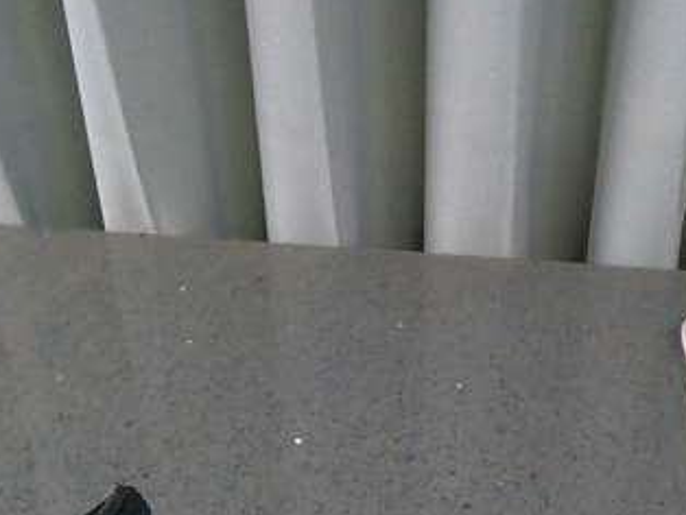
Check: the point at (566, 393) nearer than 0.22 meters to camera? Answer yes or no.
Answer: No
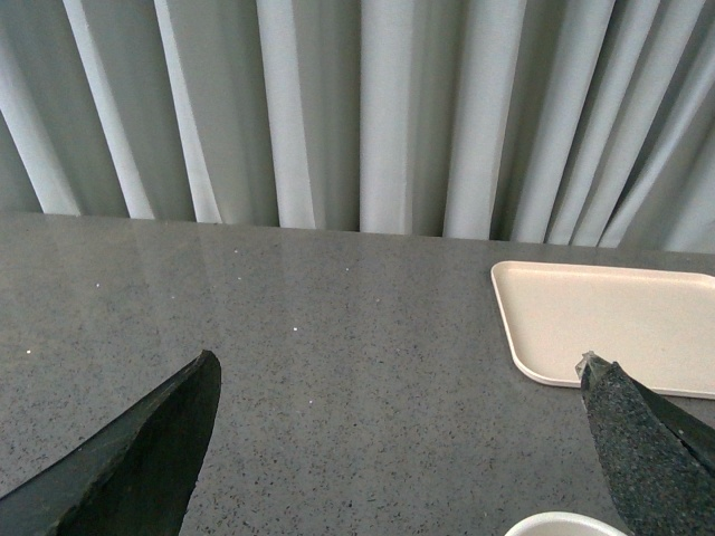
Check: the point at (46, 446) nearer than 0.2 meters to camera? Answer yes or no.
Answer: No
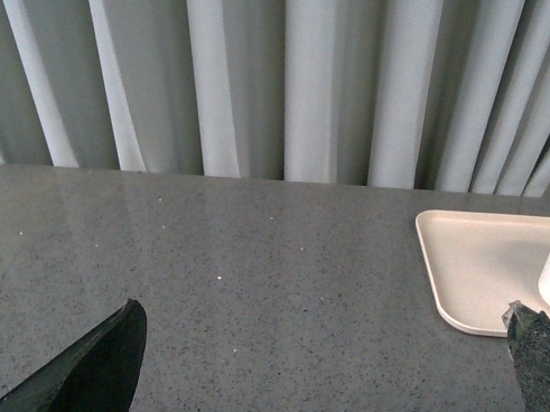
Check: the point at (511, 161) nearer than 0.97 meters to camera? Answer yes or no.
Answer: Yes
